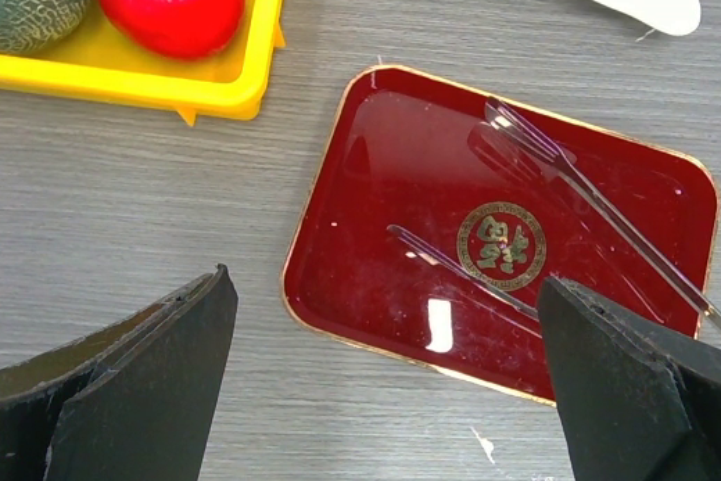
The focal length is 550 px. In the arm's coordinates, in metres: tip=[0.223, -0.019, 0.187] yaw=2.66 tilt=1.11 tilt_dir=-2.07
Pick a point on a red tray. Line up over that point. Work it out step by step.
Red tray: pixel (415, 158)
Where the gripper would land: (378, 322)
Gap right in the picture ≈ 0.022 m
Gap up in the picture ≈ 0.101 m
Picture right, in the arm's axes = (cos(yaw), sin(yaw)) = (cos(2.66), sin(2.66)) = (-0.886, 0.463)
Picture up, in the arm's axes = (-sin(yaw), cos(yaw)) = (-0.463, -0.886)
Move = gap right × picture right + gap up × picture up = 0.022 × (-0.886, 0.463) + 0.101 × (-0.463, -0.886) = (-0.066, -0.079) m
Target = tip + move = (0.223, -0.019) + (-0.066, -0.079) = (0.157, -0.098) m
Distance to move = √((-0.066)² + (-0.079)²) = 0.103 m
Lined up before moving (within 0.02 m)? 0.103 ≥ 0.02, so no
